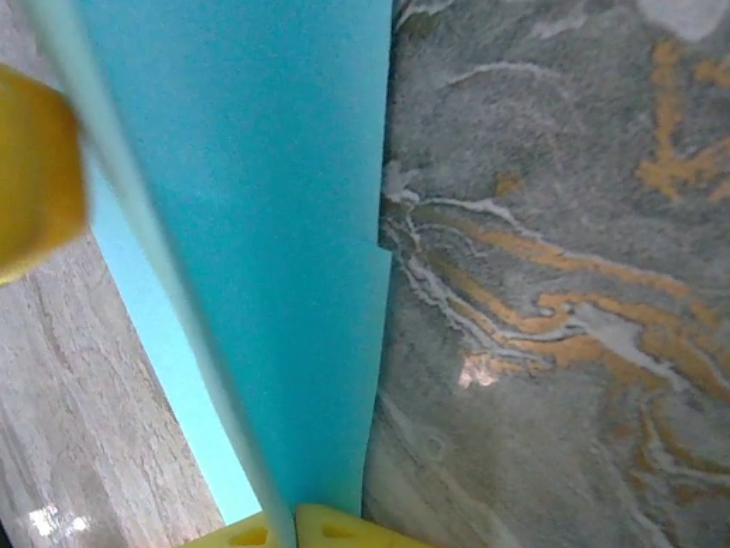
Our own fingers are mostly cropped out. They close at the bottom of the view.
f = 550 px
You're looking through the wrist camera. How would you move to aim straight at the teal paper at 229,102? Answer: Just 0 in left and 3 in up.
